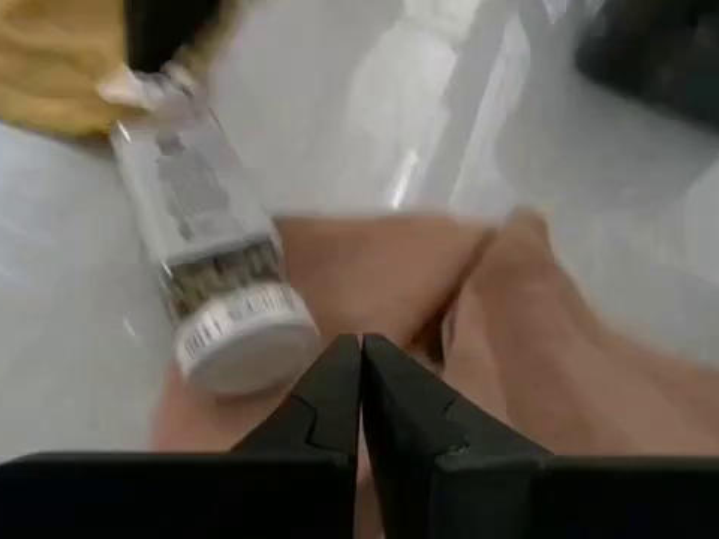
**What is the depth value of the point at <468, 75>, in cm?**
Close to 32.1 centimeters.

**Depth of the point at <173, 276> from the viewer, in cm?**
Somewhere near 14.7 centimeters.

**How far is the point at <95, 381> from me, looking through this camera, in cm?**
Looks like 16.9 centimeters.

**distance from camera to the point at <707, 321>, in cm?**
Around 25.5 centimeters.

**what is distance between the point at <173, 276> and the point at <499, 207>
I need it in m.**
That's roughly 0.179 meters.

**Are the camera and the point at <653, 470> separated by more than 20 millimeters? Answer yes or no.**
yes

